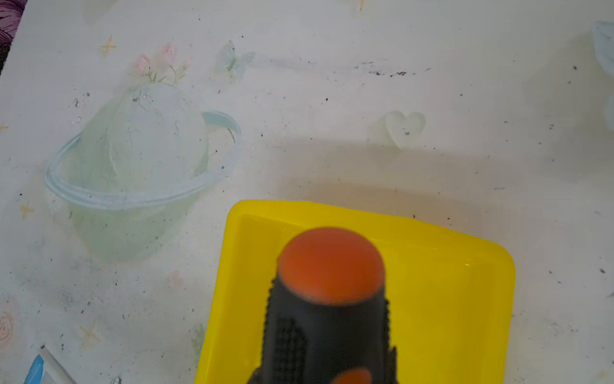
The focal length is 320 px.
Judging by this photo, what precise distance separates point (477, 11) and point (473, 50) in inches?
1.33

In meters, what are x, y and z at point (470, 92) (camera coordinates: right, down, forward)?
(0.135, -0.076, 0.257)

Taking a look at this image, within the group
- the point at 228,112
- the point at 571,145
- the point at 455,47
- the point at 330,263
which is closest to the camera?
the point at 330,263

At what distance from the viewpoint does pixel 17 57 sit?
501mm

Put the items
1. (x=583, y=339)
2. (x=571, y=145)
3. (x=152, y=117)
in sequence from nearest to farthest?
(x=583, y=339) < (x=571, y=145) < (x=152, y=117)

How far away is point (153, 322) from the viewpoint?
326 millimetres

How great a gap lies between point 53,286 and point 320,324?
17.59 inches

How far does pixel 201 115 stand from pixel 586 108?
345mm

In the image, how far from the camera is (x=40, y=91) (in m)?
0.465

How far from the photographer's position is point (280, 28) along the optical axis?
0.337 meters

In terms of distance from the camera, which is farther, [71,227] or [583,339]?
[71,227]

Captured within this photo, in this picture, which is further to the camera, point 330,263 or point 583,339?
point 583,339

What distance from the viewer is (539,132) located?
234mm

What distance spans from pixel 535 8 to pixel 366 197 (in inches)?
7.76

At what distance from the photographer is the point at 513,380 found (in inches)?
8.33

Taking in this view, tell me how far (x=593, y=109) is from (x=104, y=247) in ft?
1.548

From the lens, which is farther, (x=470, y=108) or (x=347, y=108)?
(x=347, y=108)

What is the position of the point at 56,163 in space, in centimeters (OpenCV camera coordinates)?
(-31.6, -3.4, 42.4)

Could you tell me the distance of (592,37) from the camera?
0.764ft

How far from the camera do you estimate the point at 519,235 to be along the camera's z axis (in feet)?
0.742

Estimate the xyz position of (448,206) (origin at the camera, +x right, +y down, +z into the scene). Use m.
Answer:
(0.112, 0.011, 0.247)

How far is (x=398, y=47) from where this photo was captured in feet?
0.938

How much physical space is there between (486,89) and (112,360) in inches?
16.81
